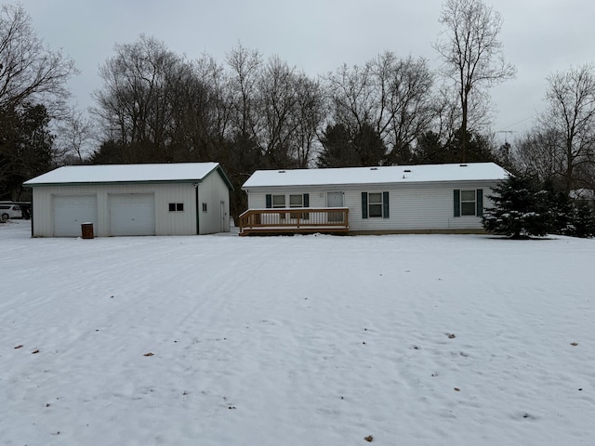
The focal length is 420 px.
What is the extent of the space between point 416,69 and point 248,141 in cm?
1510

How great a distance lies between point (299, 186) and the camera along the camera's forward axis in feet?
69.3

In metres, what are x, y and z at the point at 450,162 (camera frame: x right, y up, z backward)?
(11.76, 4.68, -32.69)

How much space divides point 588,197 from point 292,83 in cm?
2801

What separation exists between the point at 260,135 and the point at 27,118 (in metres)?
19.3

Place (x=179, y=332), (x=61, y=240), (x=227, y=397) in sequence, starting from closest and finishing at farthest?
(x=227, y=397) < (x=179, y=332) < (x=61, y=240)

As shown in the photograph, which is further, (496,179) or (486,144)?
(486,144)

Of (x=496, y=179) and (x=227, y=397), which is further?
(x=496, y=179)

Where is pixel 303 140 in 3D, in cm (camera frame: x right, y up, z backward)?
(52, 705, -3644)

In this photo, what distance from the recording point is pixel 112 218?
21391 millimetres

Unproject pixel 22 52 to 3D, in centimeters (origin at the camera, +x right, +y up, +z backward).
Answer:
(-1843, 1145, -2852)

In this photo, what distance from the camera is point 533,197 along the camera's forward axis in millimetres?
16641

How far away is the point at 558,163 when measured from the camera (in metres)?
35.6

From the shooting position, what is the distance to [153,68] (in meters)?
37.3

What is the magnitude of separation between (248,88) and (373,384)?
34.2 meters

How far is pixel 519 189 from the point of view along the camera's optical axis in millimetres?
16953

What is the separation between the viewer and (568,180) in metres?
29.2

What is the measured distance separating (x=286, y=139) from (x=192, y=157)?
25.8ft

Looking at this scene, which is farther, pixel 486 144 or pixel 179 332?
pixel 486 144

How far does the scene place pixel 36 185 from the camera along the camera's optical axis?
21109mm

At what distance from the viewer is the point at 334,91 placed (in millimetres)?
36125

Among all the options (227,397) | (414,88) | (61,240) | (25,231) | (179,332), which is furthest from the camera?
(414,88)

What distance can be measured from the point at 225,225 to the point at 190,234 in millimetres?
5472
